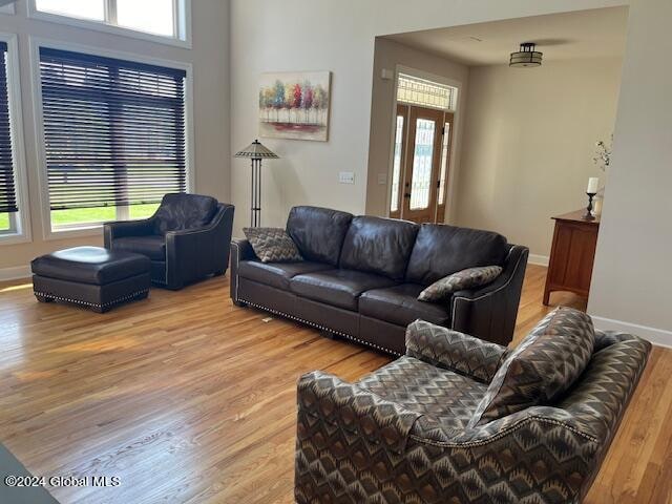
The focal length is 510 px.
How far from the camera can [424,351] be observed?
98.6 inches

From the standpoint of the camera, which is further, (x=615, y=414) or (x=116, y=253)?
(x=116, y=253)

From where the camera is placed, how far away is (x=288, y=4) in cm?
611

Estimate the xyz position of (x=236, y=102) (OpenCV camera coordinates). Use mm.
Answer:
(-1354, -2042, 6898)

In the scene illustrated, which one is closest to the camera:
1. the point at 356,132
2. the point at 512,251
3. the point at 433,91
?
the point at 512,251

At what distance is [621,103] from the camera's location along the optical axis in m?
3.99

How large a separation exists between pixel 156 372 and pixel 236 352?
59cm

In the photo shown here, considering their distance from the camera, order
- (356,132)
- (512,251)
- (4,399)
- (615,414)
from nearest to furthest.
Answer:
(615,414) → (4,399) → (512,251) → (356,132)

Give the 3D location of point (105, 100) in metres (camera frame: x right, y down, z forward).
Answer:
(-2.62, -1.72, 5.74)

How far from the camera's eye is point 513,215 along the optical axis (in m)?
7.21

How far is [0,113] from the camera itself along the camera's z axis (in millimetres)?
4988

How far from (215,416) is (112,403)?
0.61 m

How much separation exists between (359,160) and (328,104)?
0.78 meters

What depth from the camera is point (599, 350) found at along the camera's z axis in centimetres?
196

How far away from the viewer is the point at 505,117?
23.3 ft

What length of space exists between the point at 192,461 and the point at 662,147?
3930mm

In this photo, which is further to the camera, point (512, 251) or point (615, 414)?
point (512, 251)

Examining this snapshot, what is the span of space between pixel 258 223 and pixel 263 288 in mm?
2689

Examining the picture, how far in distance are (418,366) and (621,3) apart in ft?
11.4

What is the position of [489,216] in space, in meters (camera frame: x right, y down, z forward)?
(2.27, -0.52, 7.46)

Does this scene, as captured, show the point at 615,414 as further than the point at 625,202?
No

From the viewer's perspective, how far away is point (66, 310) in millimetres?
4348

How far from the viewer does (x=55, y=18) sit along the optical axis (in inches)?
204
